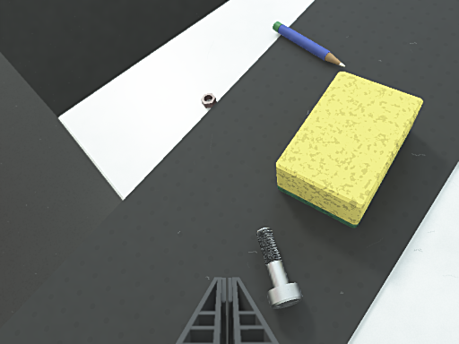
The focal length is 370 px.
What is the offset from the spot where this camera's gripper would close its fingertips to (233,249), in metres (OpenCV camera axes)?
(0.004, 0.009, 0.136)

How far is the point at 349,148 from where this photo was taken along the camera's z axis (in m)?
0.267

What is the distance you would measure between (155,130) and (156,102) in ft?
0.114

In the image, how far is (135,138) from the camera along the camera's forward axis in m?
0.354

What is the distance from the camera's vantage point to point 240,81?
1.204 feet

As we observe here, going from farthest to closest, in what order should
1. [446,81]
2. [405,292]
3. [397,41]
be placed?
[397,41]
[446,81]
[405,292]

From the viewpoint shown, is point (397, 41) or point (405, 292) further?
point (397, 41)

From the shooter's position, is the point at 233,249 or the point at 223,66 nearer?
the point at 233,249

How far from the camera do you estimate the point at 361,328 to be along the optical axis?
0.810ft

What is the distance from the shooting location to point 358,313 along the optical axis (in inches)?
9.82

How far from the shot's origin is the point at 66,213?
1028mm

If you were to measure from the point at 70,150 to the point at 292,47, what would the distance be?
0.938 meters

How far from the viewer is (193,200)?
0.310 metres

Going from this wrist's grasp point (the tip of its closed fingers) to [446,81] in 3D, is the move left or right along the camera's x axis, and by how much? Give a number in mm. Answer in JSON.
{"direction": "right", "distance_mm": 194}

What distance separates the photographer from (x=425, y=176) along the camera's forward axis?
0.951ft

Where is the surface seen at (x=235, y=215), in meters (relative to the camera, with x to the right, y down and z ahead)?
(0.005, 0.035, 0.297)

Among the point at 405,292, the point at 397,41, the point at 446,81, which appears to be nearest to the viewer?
the point at 405,292

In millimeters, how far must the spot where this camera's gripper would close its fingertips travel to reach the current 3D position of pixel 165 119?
243

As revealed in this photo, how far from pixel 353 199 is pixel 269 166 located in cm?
8.6

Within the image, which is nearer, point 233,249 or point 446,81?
point 233,249

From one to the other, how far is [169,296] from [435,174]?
0.736 ft

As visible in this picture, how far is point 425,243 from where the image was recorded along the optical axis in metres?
0.267

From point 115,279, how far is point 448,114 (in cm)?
30.4

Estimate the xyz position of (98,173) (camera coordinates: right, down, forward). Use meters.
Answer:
(-0.380, 0.004, 1.080)

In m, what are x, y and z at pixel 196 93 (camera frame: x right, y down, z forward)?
(-0.033, -0.078, 0.371)

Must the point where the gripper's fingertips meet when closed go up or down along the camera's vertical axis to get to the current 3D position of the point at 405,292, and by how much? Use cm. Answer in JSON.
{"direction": "down", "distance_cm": 3.2}

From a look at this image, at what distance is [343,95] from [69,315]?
0.267 metres
